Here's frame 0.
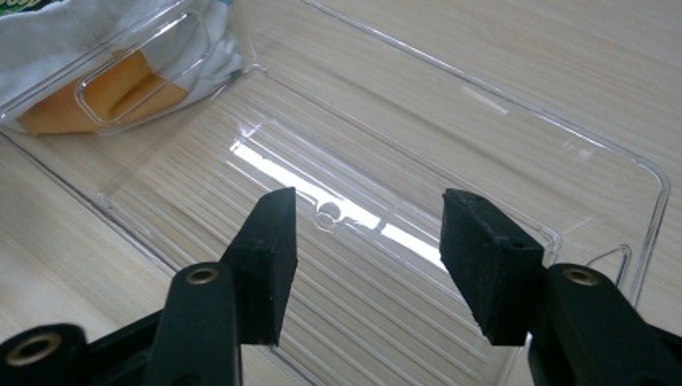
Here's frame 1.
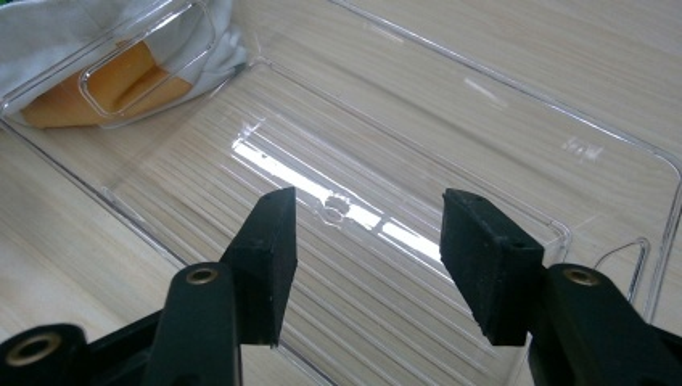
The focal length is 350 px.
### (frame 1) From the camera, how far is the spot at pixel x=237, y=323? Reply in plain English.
Depth: 2.4 inches.

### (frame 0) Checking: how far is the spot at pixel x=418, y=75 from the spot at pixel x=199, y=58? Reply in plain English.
Roughly 6.5 inches in a straight line.

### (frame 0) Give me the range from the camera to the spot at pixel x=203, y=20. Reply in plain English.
It's about 9.0 inches away.

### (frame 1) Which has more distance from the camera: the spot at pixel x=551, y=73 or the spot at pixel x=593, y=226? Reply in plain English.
Probably the spot at pixel x=551, y=73.

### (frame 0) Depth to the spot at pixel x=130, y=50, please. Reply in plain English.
About 7.6 inches from the camera.

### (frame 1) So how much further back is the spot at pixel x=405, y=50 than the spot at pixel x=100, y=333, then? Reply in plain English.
Roughly 4.2 inches farther from the camera.

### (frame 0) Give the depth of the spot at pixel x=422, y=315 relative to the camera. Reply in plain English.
Close to 7.6 inches.

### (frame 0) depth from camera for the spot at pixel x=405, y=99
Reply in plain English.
Around 10.6 inches.

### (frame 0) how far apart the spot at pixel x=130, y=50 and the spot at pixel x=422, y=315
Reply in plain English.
Looks like 8.6 inches.

